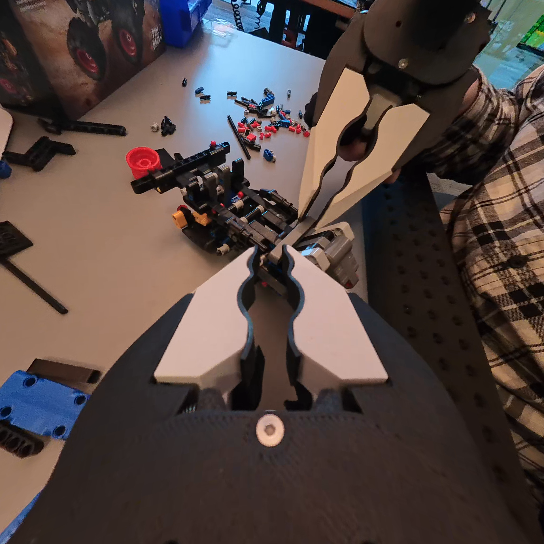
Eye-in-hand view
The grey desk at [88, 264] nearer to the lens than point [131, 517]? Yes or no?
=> no
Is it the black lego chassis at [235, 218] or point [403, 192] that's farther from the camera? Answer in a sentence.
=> It would be point [403, 192].
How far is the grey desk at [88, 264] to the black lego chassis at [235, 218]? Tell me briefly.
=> Roughly 12.9 cm.
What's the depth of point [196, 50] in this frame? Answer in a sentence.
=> The camera is 42.4 cm from point [196, 50].
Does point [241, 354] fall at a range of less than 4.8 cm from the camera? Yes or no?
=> no
